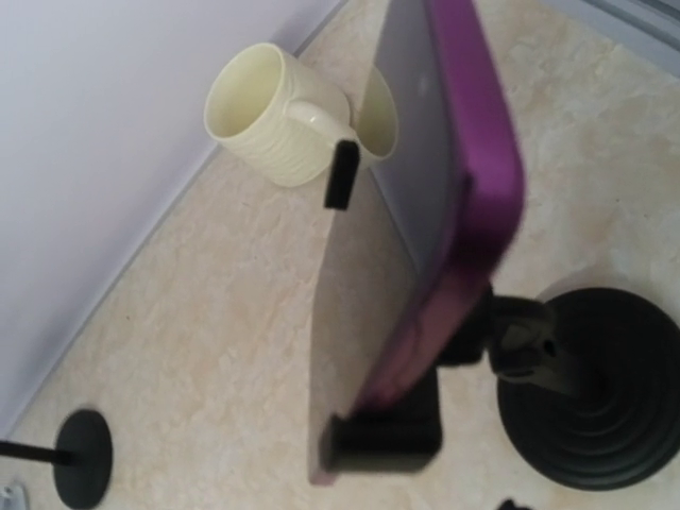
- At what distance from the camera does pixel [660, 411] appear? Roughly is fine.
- Estimated at 25 cm.
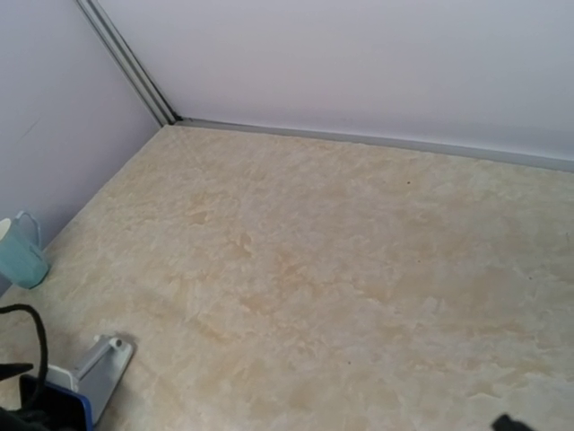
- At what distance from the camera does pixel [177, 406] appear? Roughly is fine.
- Estimated at 45 cm.
